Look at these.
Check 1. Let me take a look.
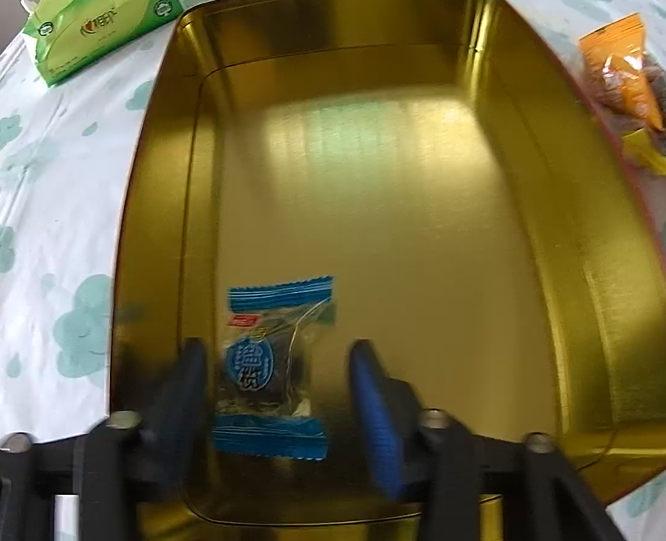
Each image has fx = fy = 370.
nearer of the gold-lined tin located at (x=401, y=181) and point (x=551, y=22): the gold-lined tin located at (x=401, y=181)
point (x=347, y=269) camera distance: 15 cm
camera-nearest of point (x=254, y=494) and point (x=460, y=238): point (x=254, y=494)
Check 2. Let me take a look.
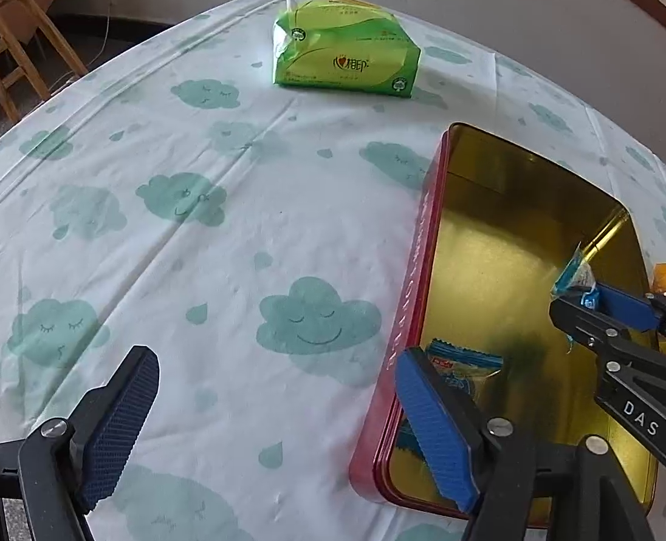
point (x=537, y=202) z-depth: 27 cm
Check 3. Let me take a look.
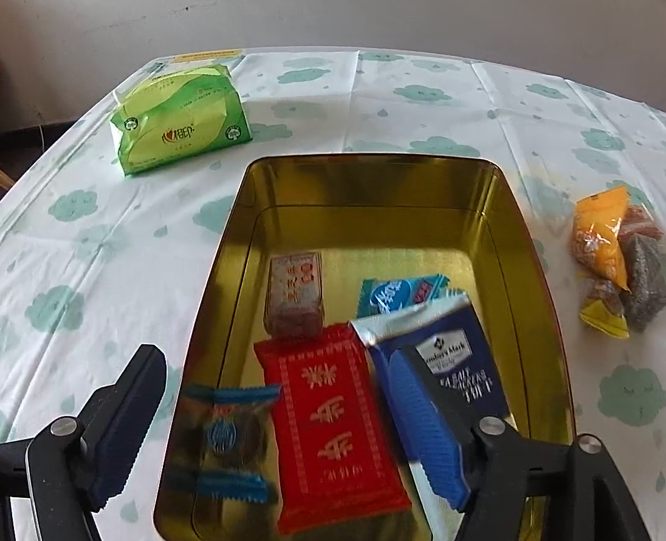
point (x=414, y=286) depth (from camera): 19 cm
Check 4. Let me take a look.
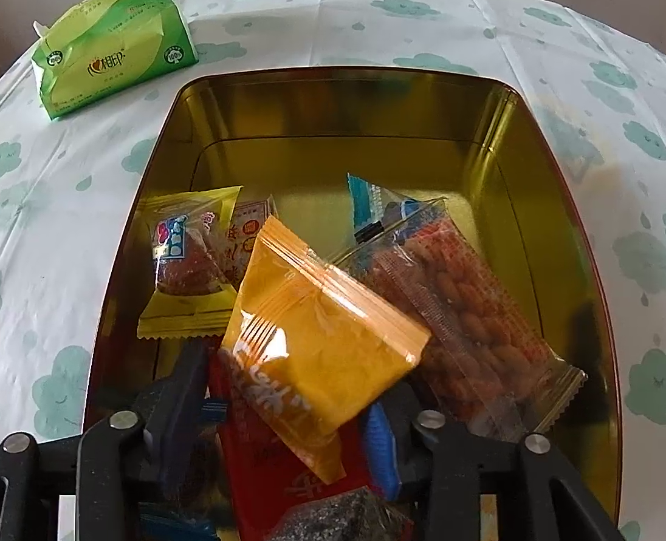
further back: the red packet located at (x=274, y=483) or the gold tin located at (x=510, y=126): the gold tin
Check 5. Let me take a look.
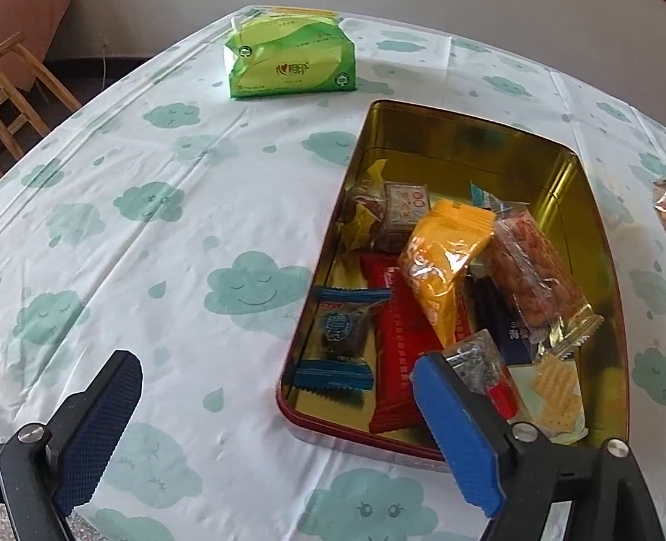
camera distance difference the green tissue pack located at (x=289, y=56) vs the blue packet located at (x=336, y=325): 14 cm
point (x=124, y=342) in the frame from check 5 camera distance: 20 cm
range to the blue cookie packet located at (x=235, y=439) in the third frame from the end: 16 cm
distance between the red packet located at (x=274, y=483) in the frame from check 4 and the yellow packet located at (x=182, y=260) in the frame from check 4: 9 cm
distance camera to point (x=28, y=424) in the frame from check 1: 12 cm
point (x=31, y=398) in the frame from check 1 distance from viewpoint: 13 cm
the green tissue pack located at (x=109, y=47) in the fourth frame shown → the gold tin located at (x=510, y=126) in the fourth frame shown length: 27 cm
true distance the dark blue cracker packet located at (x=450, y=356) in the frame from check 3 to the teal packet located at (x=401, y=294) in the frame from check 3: 4 cm
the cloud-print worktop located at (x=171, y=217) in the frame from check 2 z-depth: 22 cm
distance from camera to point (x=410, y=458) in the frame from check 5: 17 cm
